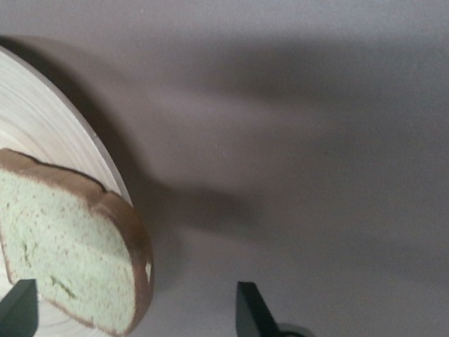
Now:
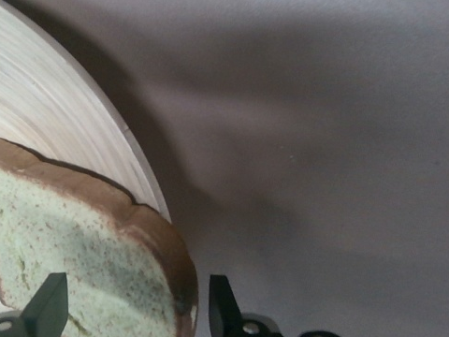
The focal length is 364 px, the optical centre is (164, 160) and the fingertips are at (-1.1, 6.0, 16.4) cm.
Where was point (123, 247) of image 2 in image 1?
[94, 221]
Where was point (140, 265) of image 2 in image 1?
[106, 233]
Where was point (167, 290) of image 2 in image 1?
[125, 250]
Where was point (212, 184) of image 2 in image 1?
[168, 177]
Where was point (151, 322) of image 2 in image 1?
[118, 278]
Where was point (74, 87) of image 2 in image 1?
[57, 108]
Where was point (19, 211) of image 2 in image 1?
[21, 202]
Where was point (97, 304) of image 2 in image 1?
[81, 271]
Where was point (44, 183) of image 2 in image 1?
[38, 178]
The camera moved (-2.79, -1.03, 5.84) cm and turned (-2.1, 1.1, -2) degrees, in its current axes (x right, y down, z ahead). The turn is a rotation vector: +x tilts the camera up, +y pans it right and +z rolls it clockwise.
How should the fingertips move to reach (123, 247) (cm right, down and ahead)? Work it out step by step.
Match in image 1: (94, 221)
Lens distortion: small
With the camera's turn undone = (94, 221) rotated by (2.1, -1.1, 2) degrees = (85, 205)
Disparity in y = 205 − 247 = -42 px
Pixels from centre = 205 − 160 = 45 px
Depth = (focal length × move down − pixels from centre × move ahead) / disparity = (364 × (-1.03) − 45 × 5.84) / (-42) = (-374.92 − 262.8) / (-42) = -637.72 / (-42) = 15.2 cm
Right of the camera = (x − centre x) × depth / focal length = (123 − 164) × 15.2 / 364 = -1.7 cm
Down from the camera = (y − centre y) × depth / focal length = (247 − 160) × 15.2 / 364 = 3.6 cm
From the fingertips = (right, down, depth) − fingertips = (-1.7, 3.6, 15.2) − (-1.1, 6.0, 16.4) = (-0.6, -2.4, -1.2) cm
Is that point where the fingertips would close? no
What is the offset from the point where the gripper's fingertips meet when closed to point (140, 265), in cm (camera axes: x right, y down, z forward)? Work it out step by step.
Match in image 1: (106, 233)
Lens distortion: small
With the camera's turn undone = (106, 233) rotated by (2.1, -1.1, 2) degrees = (97, 217)
Disparity in y = 217 − 265 = -48 px
Pixels from centre = 217 − 160 = 57 px
Depth = (focal length × move down − pixels from centre × move ahead) / disparity = (364 × (-1.03) − 57 × 5.84) / (-48) = (-374.92 − 332.88) / (-48) = -707.8 / (-48) = 14.7 cm
Right of the camera = (x − centre x) × depth / focal length = (140 − 164) × 14.7 / 364 = -1.0 cm
Down from the camera = (y − centre y) × depth / focal length = (265 − 160) × 14.7 / 364 = 4.2 cm
From the fingertips = (right, down, depth) − fingertips = (-1.0, 4.2, 14.7) − (-1.1, 6.0, 16.4) = (0.1, -1.8, -1.7) cm
Is that point where the fingertips would close? no
